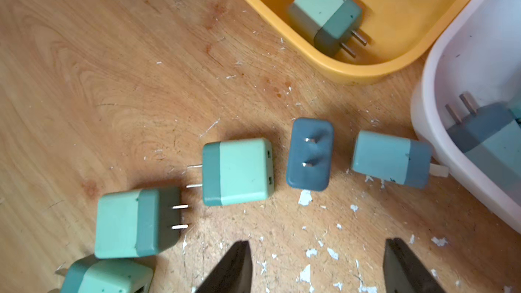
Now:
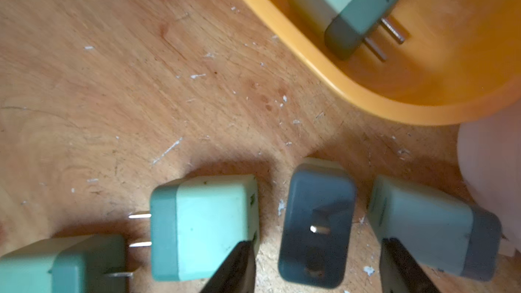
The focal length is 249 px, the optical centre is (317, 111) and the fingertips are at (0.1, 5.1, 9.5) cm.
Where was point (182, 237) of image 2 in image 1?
[223, 173]
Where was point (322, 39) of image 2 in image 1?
[312, 42]
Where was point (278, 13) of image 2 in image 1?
[284, 24]
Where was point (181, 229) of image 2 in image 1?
[222, 168]
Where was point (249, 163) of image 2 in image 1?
[266, 133]
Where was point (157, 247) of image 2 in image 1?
[207, 181]
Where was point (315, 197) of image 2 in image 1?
[307, 131]
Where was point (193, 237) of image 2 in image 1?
[230, 173]
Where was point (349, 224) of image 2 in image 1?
[330, 149]
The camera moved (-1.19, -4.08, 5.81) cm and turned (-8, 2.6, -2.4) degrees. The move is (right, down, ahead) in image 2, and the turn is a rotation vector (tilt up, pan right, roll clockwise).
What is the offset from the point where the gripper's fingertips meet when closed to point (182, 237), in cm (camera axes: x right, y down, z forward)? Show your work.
In image 1: (223, 173)
Lens distortion: small
With the camera's turn undone = (223, 173) rotated by (8, -2.6, 2.4) degrees = (210, 134)
Parallax in y = 134 - 237 = -103 px
Pixels from centre = 134 - 111 = 23 px
Depth = (focal length * move down - pixels from centre * move ahead) / parallax = (249 * (-4.08) - 23 * 5.81) / (-103) = (-1015.92 - 133.63) / (-103) = -1149.55 / (-103) = 11.2 cm
Right of the camera ~ -6.1 cm
Down from the camera ~ 5.3 cm
From the fingertips = (right, down, depth) - fingertips = (-6.1, 5.3, 11.2) - (0.1, 5.1, 9.5) = (-6.2, 0.2, 1.7) cm
If I closed now, would that point be between the fingertips? no
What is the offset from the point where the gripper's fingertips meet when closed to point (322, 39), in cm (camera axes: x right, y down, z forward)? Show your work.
In image 1: (312, 42)
Lens distortion: small, but non-square pixels can throw off triangulation
Estimated depth ~ 12.5 cm
Right of the camera ~ 0.3 cm
Down from the camera ~ -3.4 cm
From the fingertips = (right, down, depth) - fingertips = (0.3, -3.4, 12.5) - (0.1, 5.1, 9.5) = (0.2, -8.5, 3.0) cm
If I closed now, would that point be between the fingertips? no
